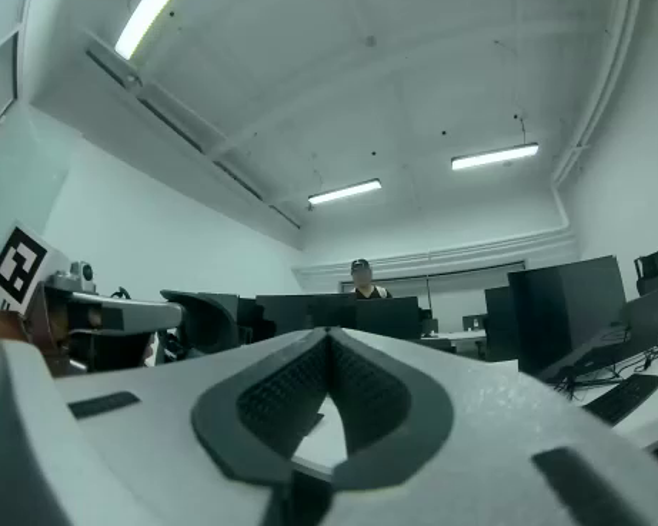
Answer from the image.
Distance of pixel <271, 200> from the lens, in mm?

4104 mm

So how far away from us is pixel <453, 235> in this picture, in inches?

137.5 in

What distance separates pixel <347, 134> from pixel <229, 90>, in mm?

1687 mm

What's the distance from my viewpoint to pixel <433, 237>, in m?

3.676 m

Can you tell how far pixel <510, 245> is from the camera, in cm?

281.8 cm

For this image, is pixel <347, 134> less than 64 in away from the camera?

no

